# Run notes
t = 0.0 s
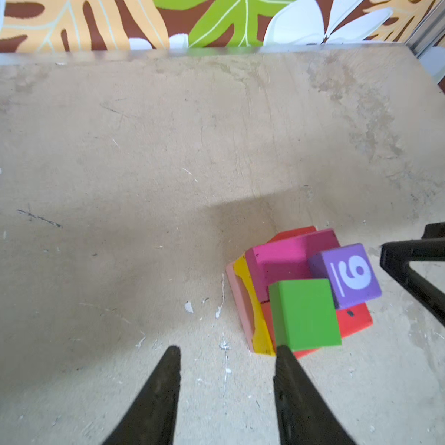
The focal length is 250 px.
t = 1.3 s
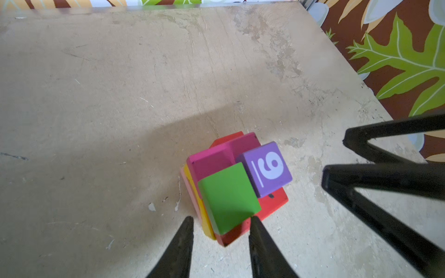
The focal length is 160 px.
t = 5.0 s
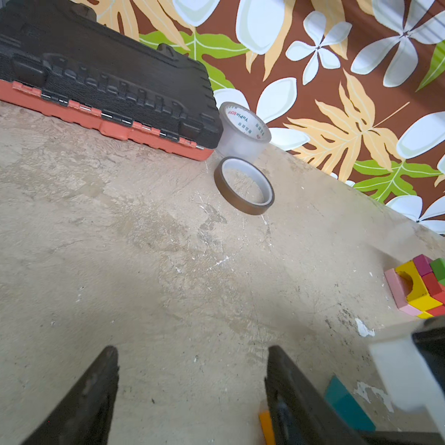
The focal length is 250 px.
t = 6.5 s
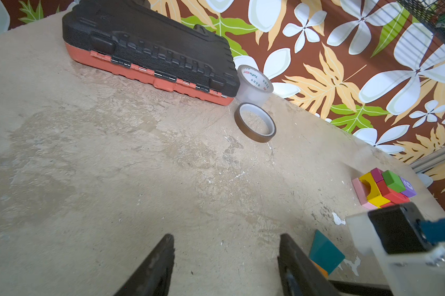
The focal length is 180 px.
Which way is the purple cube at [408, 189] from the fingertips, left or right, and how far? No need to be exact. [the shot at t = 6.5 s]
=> 36 centimeters to the right
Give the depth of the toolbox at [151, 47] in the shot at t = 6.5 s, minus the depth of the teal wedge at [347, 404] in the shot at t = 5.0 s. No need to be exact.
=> 6 centimeters
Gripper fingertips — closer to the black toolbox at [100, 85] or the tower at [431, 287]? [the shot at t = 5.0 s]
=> the black toolbox
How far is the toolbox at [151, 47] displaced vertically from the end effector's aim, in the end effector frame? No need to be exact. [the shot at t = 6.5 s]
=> 9 centimeters up
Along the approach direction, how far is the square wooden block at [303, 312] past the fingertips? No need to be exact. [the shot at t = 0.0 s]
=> 3 centimeters
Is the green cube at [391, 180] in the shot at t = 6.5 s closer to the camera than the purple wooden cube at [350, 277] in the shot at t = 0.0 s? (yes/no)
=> no
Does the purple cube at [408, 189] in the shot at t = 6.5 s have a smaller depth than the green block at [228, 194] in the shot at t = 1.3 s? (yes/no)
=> no
